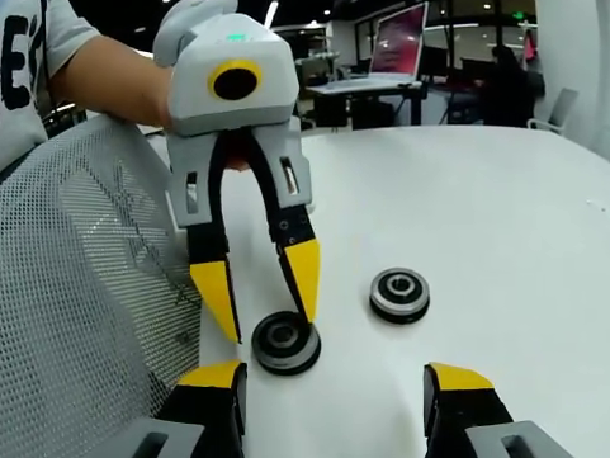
If you measured straight from the surface at 392,204 to the surface at 237,216 with a ruler, what would you get? A rough figure will do.
Answer: 18 cm
What depth does the camera see the surface at 231,237 at? A rough figure will do.
Answer: 28 cm
Work out how far the surface at 524,284 is from the surface at 288,127. A rough figure will do.
Answer: 23 cm
Camera distance of the surface at 392,204? A rough figure will do.
Answer: 30 cm
If you measured straight from the surface at 509,376 to the surface at 345,113 with a ruler, what would you get? A rough figure will do.
Answer: 294 cm
How far back from the surface at 509,376 is the surface at 237,216 along the optical axis? A rough figure will do.
Answer: 20 cm
Which sits closer to the camera, the surface at 345,113 or the surface at 288,127, in this frame?
Answer: the surface at 288,127
